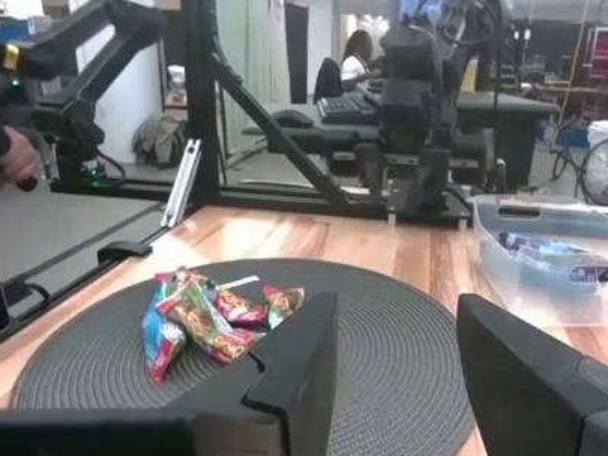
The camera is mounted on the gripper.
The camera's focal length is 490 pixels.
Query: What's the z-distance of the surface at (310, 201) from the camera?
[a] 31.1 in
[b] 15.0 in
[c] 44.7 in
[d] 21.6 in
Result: [a]
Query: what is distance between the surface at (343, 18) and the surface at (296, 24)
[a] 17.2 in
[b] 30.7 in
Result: [a]
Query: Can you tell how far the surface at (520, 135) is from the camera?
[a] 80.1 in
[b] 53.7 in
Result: [b]
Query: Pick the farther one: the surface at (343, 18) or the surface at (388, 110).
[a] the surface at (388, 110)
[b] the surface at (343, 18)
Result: [b]
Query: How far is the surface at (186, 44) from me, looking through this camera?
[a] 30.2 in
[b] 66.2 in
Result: [a]
